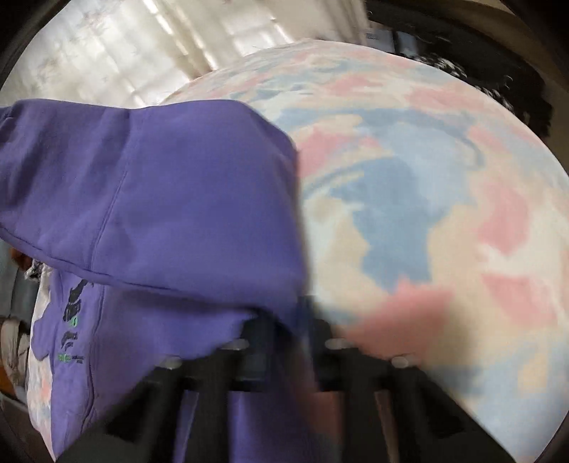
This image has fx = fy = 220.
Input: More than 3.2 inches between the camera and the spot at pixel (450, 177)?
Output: yes
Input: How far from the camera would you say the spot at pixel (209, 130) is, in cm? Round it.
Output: 14 centimetres
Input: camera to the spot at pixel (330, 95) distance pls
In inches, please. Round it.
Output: 10 inches
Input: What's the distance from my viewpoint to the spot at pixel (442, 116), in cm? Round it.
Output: 17 centimetres
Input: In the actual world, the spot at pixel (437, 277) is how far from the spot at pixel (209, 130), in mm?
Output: 185 millimetres
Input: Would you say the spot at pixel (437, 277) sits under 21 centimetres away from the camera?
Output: yes
